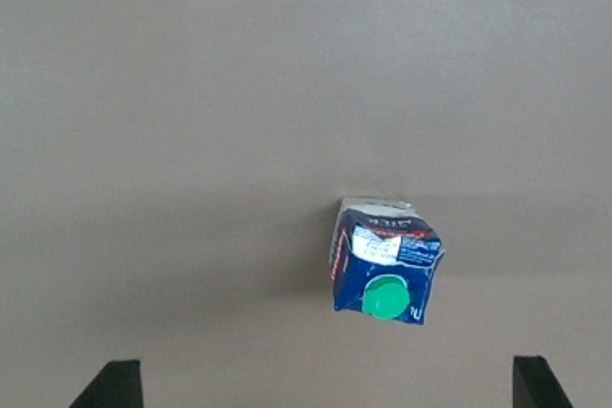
Is the green cap located at 387,298 right of the gripper or left of it? Return JSON.

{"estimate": "right"}

From the tips of the fingers, how far forward along the approach axis is the green cap located at 387,298? Report lengths in millimeters. Return JSON.

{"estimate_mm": 276}

